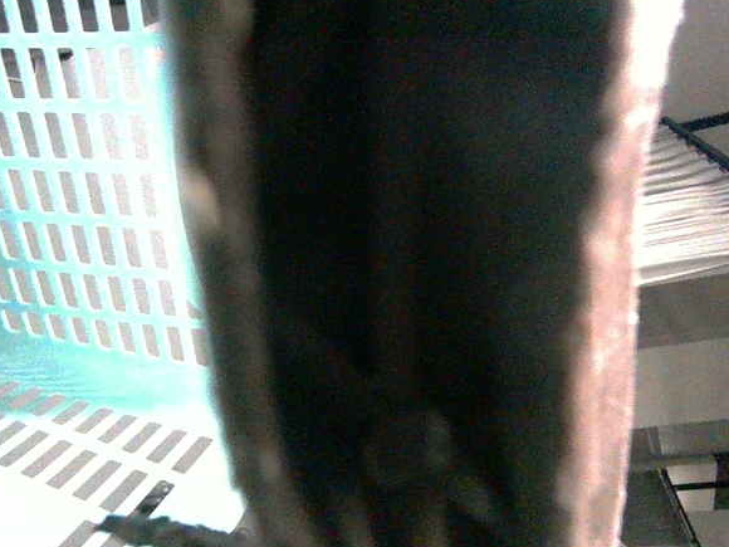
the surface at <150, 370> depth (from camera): 27.2 centimetres.
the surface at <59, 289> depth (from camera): 27.7 centimetres.
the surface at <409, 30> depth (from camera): 8.6 centimetres.
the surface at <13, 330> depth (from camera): 29.2 centimetres.
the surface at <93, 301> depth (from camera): 27.4 centimetres.
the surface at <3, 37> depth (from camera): 23.4 centimetres.
